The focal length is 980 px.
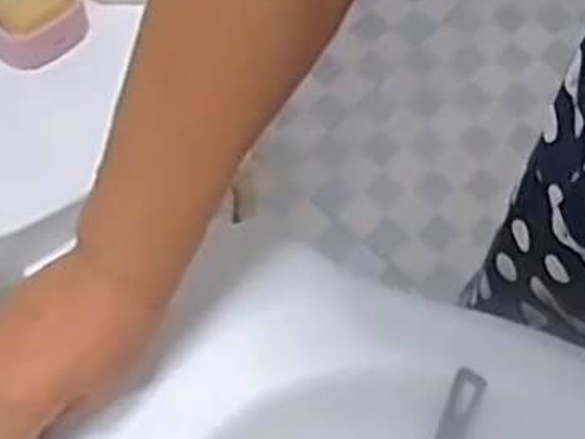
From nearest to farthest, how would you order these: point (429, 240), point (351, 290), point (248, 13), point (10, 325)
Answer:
point (248, 13)
point (10, 325)
point (351, 290)
point (429, 240)

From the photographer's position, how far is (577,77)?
1.931ft

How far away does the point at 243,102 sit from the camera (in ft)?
1.422

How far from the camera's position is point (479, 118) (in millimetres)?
1431

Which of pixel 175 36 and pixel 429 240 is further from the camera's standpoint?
pixel 429 240

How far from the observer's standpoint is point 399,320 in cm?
55.6

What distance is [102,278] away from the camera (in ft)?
1.593

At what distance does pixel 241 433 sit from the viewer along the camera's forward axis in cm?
54.8

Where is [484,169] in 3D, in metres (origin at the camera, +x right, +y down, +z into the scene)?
(0.285, -0.075, 1.433)

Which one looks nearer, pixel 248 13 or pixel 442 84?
pixel 248 13

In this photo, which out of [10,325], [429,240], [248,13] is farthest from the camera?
[429,240]

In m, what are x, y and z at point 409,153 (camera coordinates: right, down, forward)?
(0.165, -0.093, 1.378)

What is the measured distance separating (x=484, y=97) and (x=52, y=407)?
1.051 metres

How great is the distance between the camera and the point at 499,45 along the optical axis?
1447 mm

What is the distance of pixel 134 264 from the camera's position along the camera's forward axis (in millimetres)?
484

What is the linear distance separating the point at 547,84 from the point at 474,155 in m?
0.180

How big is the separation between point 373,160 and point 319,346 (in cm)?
81.0

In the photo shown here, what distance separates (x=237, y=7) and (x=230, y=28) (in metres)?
0.011

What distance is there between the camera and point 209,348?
0.575 m

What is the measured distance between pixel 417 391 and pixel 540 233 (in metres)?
0.185

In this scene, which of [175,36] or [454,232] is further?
[454,232]

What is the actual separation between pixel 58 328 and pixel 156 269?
0.053m

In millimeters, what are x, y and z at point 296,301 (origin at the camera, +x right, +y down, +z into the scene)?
(3, 48, 575)
